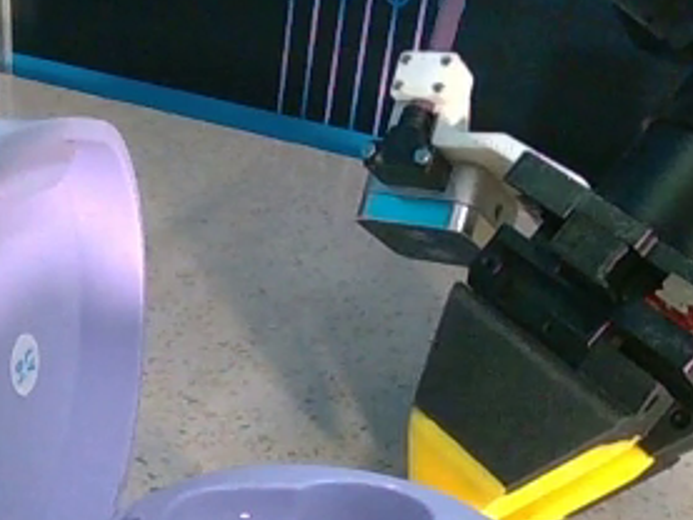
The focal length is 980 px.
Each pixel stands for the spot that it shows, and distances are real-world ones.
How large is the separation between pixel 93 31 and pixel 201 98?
102 millimetres

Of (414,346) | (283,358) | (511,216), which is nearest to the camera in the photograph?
(511,216)

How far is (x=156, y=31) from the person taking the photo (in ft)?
2.37

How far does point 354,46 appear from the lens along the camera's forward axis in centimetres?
67.4

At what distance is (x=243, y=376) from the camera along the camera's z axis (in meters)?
0.37

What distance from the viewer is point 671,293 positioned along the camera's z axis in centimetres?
23.4

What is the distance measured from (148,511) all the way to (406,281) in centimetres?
38.2

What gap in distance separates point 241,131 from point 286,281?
0.21 meters

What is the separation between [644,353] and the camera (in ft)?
0.79

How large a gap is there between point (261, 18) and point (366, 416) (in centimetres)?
40.6

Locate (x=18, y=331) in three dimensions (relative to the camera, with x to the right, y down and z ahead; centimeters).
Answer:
(-2.4, 0.5, 7.1)

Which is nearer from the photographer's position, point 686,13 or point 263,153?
point 686,13

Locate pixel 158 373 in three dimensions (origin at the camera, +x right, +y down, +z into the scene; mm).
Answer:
(-70, 43, 359)

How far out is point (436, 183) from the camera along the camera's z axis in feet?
1.00

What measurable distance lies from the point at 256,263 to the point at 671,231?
0.795 feet

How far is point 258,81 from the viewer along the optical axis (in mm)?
707

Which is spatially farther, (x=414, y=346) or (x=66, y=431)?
(x=414, y=346)

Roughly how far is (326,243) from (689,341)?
10.87 inches

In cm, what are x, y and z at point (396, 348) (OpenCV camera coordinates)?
(2.0, 3.8, 40.8)

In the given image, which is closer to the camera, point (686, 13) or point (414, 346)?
point (686, 13)

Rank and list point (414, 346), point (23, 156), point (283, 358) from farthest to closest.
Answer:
point (414, 346) > point (283, 358) > point (23, 156)

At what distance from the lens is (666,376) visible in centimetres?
24.4

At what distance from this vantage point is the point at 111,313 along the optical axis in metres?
0.09
